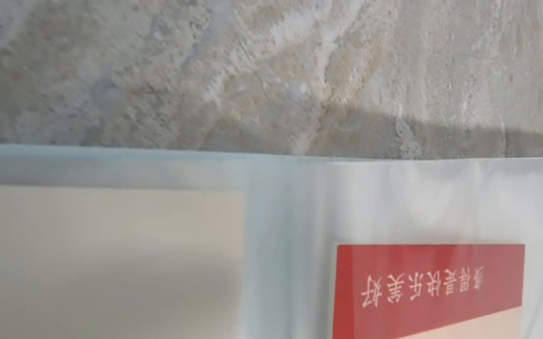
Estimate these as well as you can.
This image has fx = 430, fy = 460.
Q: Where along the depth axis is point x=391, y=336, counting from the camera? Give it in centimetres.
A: approx. 14.3 centimetres
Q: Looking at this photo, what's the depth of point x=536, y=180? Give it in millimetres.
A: approx. 211 millimetres
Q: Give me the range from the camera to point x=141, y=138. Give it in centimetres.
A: approx. 12.1 centimetres
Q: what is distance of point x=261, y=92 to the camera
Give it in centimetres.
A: approx. 13.9 centimetres
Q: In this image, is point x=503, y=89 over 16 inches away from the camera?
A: no
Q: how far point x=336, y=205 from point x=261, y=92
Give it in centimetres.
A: approx. 4.0 centimetres
